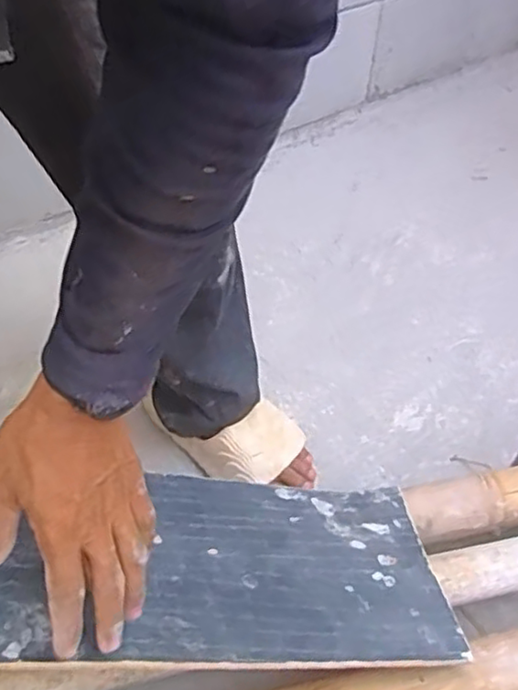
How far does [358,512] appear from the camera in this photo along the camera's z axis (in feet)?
2.270

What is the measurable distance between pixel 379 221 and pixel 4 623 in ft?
3.202

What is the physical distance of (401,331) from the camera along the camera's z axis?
106.0 centimetres

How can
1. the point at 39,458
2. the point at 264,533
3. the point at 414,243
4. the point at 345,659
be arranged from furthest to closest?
the point at 414,243, the point at 264,533, the point at 345,659, the point at 39,458

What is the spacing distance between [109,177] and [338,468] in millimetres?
629

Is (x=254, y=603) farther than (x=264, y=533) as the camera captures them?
No

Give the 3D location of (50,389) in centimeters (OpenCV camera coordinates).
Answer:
(-12.5, 2.7, 40.0)

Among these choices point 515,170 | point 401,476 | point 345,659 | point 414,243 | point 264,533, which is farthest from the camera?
point 515,170

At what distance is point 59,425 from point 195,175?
18.3 cm

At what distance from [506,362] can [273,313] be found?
366 millimetres

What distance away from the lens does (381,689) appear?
0.588 meters

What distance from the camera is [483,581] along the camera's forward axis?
0.666 meters

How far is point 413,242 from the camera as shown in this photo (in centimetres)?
121.0

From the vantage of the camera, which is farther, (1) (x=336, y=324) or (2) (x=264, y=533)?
(1) (x=336, y=324)

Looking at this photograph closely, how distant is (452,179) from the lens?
4.498 feet

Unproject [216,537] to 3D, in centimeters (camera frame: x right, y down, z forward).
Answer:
(-3.9, 17.7, 59.9)

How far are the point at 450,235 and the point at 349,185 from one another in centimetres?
21.8

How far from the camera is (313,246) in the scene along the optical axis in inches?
46.14

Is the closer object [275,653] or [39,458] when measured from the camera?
[39,458]

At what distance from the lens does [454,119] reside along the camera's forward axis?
1.496 meters

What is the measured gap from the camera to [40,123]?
555 millimetres

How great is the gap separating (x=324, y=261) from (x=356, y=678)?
710 mm

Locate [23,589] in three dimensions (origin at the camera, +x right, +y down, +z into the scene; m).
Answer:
(-0.177, 0.184, 0.487)
